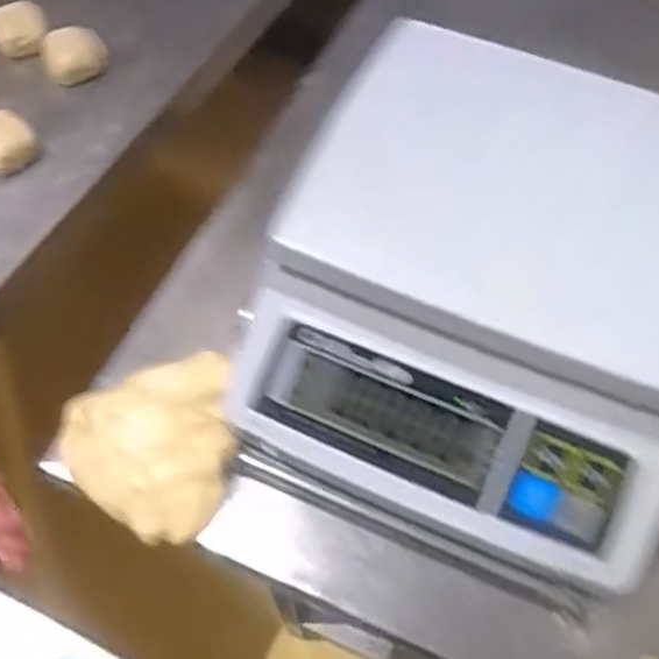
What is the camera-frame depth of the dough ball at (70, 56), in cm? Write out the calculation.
Edges: (40, 55), (108, 55)
Actual span parallel to the image plane: about 6.4 cm
Apparent span = 108 - 40 = 68 px
Focal length: about 800 px
Distance from the camera = focal length * actual span / apparent span = 800 * 6.4 / 68 = 75.3 cm
